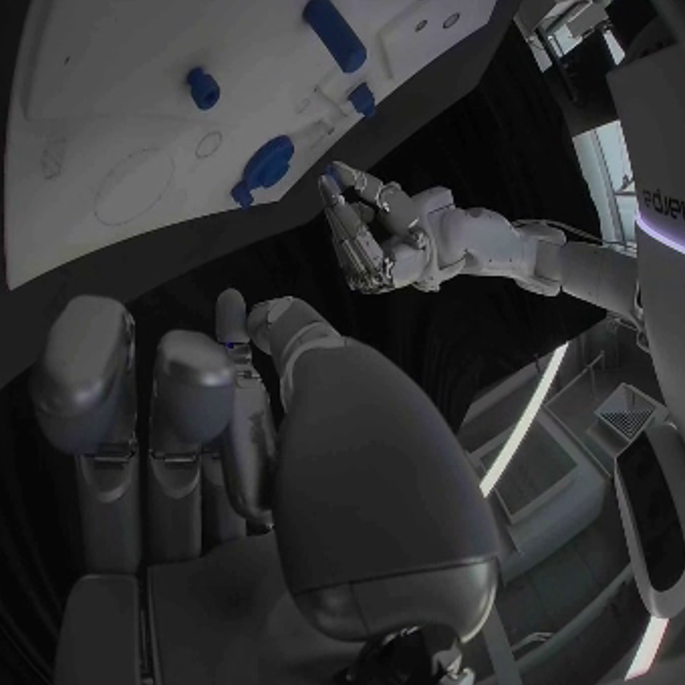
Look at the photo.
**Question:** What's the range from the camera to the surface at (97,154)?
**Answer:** 10.0 centimeters, roughly.

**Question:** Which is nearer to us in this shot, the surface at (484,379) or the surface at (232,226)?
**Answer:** The surface at (232,226) is in front.

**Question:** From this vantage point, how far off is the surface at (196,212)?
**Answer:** The camera is 26.6 centimeters from the surface at (196,212).

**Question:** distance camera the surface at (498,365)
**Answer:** About 146.2 centimeters.

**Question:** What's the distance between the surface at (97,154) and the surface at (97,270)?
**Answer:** 14.6 centimeters or so.

